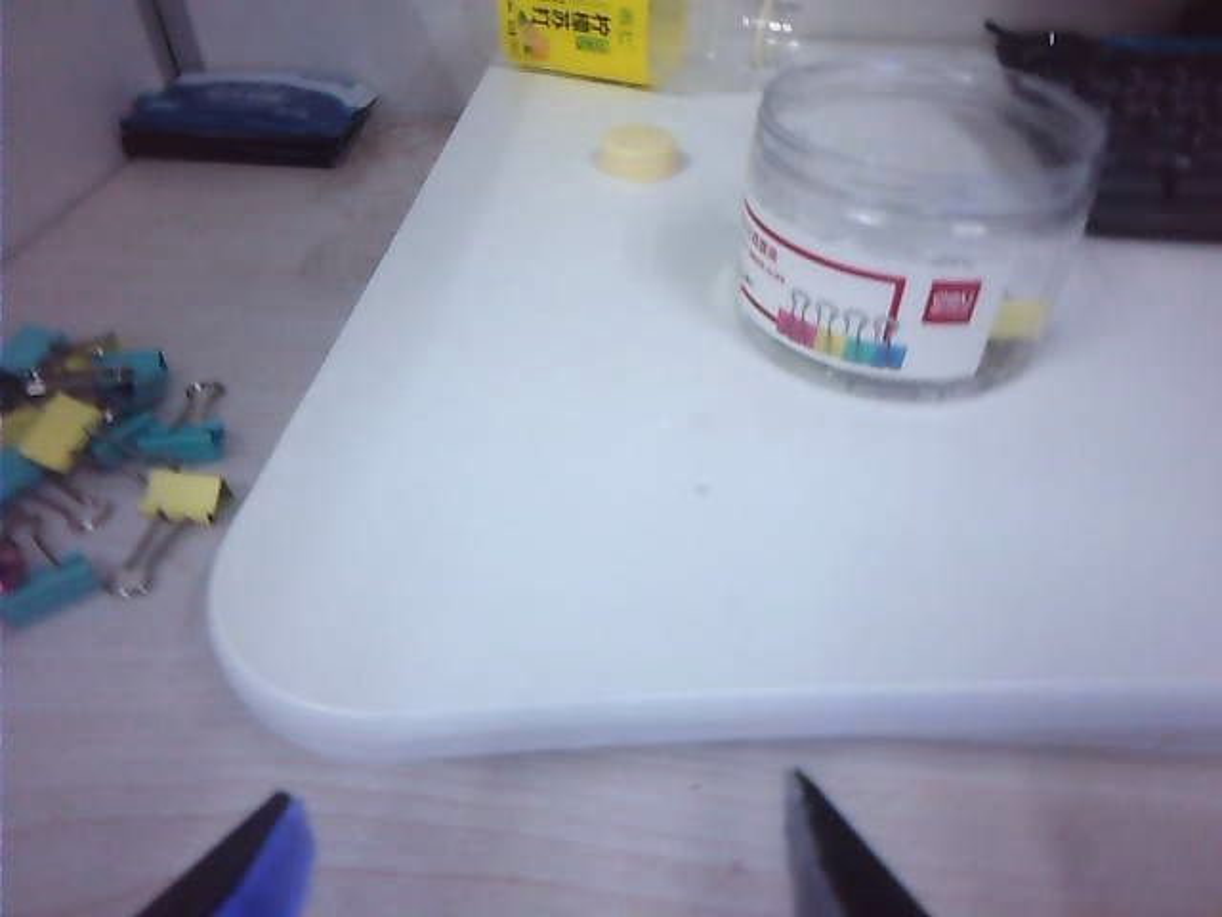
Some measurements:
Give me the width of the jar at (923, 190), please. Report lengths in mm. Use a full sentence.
To fit around the jar at (923, 190), the fingers should spread 91 millimeters.

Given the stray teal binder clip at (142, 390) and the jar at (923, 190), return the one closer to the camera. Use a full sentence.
Measured from the camera, the closer of the stray teal binder clip at (142, 390) and the jar at (923, 190) is the jar.

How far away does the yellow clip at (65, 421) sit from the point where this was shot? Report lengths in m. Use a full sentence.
The distance from the camera to the yellow clip at (65, 421) is 0.31 meters.

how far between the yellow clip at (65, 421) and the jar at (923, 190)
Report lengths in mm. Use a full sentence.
distance from the yellow clip at (65, 421) to the jar at (923, 190) is roughly 292 millimeters

